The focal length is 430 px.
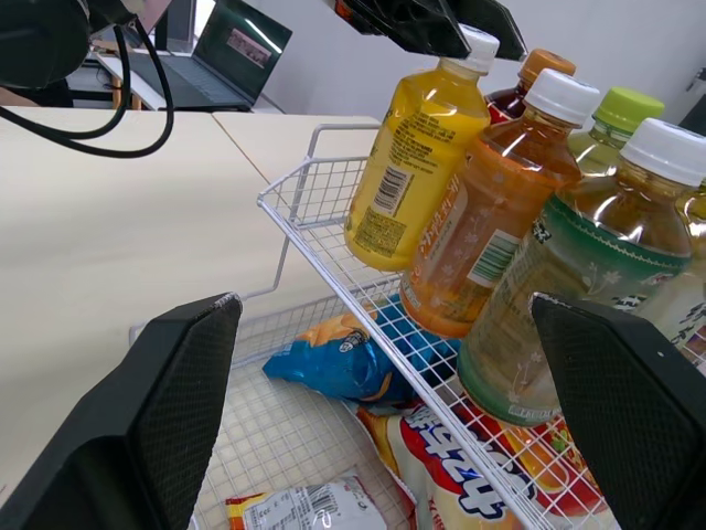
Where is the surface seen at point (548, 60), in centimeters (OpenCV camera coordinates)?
(11.0, -11.8, 24.3)

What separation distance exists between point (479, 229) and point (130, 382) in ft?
0.601

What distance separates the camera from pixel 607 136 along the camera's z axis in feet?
0.752

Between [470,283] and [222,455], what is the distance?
21.8 centimetres

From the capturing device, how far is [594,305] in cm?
8.7

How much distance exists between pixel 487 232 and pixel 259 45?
1.122m

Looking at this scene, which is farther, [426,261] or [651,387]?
[426,261]

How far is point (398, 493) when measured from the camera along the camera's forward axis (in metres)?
0.311

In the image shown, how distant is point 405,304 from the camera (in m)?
0.263

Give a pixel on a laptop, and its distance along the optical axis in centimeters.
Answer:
[237,39], 115.8 centimeters

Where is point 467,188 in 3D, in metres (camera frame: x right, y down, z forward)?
(0.055, -0.039, 0.213)

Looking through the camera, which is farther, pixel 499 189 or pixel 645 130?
pixel 499 189

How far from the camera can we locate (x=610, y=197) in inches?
6.48

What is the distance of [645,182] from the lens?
0.160 metres

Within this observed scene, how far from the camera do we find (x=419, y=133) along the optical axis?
0.766 feet

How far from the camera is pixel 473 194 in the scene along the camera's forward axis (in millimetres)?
210

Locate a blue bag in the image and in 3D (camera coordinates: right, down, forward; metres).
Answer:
(331, 370), at (-0.017, 0.071, 0.294)

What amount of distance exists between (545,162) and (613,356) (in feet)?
0.478

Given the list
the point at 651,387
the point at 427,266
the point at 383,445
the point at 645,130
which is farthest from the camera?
the point at 383,445
